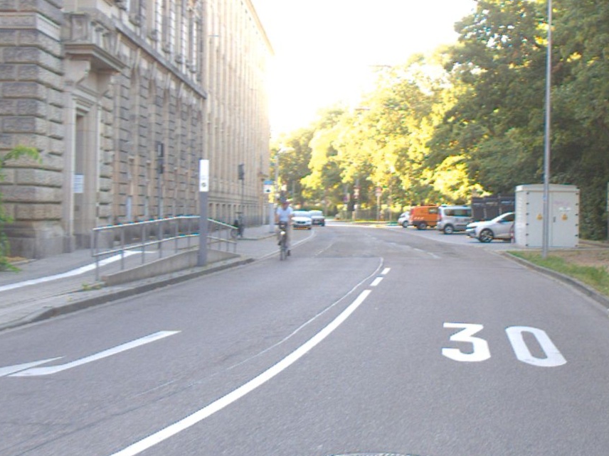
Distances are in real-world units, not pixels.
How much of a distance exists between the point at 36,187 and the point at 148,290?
468cm

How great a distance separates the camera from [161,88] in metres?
46.2

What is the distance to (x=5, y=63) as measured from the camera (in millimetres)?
23877

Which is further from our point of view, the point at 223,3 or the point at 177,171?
the point at 223,3

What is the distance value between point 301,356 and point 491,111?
4174 centimetres

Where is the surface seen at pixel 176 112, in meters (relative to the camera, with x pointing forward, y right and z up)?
(51.85, -5.80, 5.00)

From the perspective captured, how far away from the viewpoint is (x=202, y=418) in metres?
8.18

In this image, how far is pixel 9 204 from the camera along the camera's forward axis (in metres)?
24.0

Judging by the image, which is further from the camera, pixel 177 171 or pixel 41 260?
pixel 177 171

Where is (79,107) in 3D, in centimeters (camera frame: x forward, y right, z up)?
(2752, -541, 276)

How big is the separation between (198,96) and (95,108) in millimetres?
28546

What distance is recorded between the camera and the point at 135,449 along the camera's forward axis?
7073 millimetres

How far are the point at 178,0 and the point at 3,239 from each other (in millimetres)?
32402

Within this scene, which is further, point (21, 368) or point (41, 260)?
point (41, 260)

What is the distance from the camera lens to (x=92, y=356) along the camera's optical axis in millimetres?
11633

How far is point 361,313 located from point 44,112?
1089 centimetres

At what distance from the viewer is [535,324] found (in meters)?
15.6

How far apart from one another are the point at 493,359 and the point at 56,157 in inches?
625

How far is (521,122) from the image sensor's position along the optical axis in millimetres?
52275

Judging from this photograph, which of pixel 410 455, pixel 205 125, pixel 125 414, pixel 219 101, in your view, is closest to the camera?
pixel 410 455

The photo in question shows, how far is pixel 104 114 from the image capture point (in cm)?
3056

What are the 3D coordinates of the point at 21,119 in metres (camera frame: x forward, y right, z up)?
(23.88, -5.89, 2.15)

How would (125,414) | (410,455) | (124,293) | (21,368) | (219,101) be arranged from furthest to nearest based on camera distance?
(219,101)
(124,293)
(21,368)
(125,414)
(410,455)
